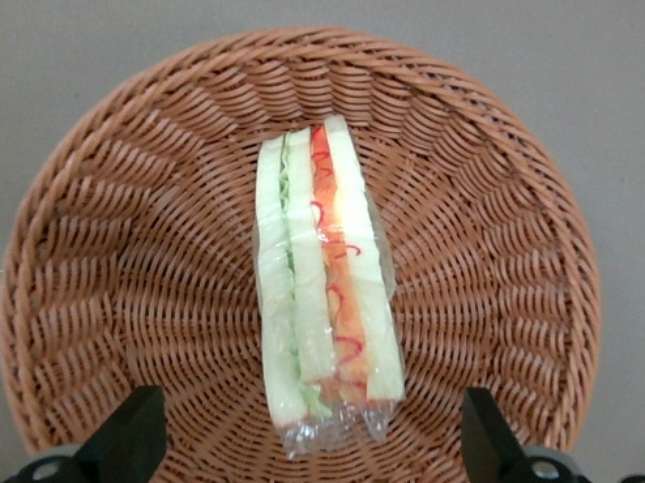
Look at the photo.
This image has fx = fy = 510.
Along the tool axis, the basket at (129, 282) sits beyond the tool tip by 4.9 inches.
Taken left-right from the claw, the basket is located 4.5 inches left.
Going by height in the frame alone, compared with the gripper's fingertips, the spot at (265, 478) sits lower.
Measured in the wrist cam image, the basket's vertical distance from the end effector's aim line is 0.2 inches up.
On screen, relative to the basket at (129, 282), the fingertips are lower.
